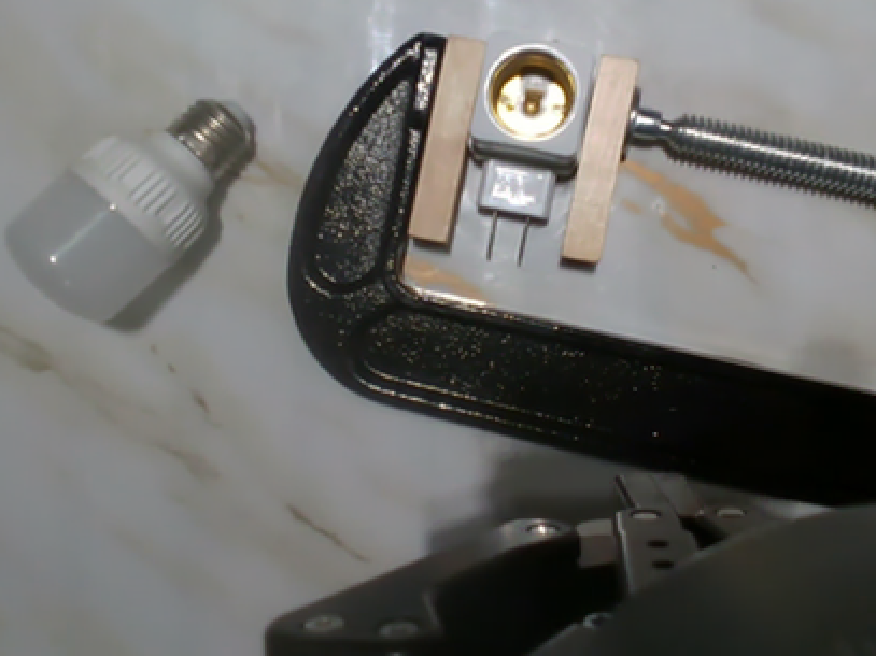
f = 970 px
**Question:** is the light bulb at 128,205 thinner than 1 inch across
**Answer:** No.

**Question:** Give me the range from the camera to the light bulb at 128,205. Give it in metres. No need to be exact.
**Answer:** ~0.33 metres.

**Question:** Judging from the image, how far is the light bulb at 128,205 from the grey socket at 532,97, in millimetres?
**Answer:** ~146 millimetres.

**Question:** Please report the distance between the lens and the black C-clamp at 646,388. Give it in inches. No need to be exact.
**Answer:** ~14 inches.

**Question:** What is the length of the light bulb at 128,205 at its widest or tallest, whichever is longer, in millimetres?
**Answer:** ~92 millimetres.

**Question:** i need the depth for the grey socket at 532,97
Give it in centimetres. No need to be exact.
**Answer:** ~35 centimetres.

